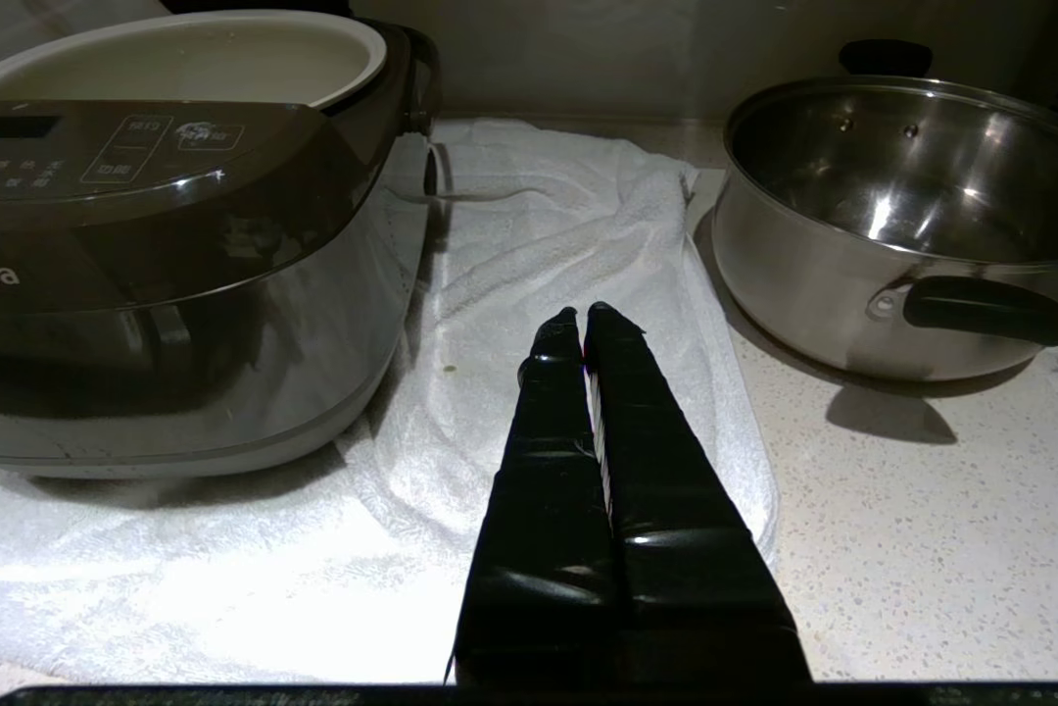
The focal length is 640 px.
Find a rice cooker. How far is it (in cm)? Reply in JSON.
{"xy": [168, 243], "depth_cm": 22.7}
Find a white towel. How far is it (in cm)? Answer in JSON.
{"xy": [277, 575], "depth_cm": 31.8}
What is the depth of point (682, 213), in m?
0.504
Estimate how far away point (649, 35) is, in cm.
56.8
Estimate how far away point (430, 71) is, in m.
0.412
